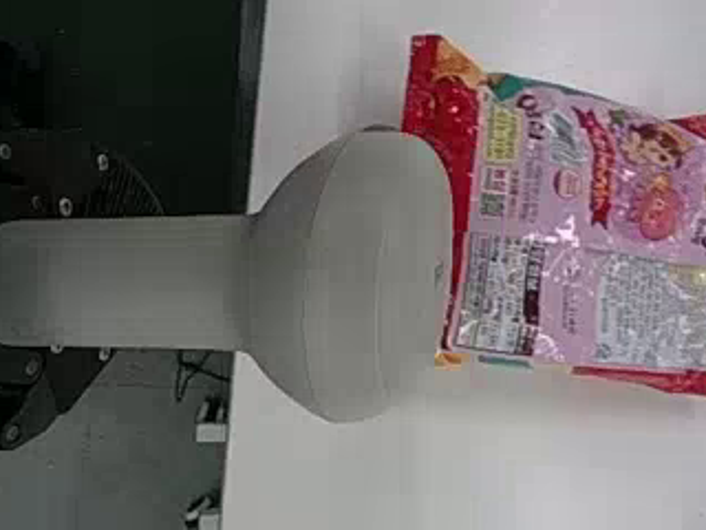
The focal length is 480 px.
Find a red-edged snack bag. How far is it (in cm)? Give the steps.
Position in the image: (612, 199)
Edge pixels: (567, 365), (600, 97)
Span in the image = √((600 - 567)² + (365 - 97)²) = 270 px
Actual span ≈ 13.7 cm
Distance = focal length × actual span / span in the image = 480 × 13.7 / 270 = 24.4 cm
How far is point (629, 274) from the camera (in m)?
0.242
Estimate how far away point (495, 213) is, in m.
0.227
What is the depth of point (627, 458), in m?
0.289
